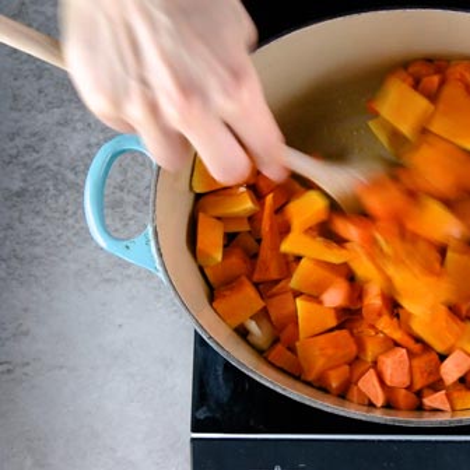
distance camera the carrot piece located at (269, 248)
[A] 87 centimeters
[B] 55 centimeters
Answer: A
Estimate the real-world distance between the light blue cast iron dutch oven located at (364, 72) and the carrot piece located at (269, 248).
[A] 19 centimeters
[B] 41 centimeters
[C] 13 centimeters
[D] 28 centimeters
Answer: C
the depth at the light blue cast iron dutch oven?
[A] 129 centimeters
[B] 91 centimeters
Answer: B
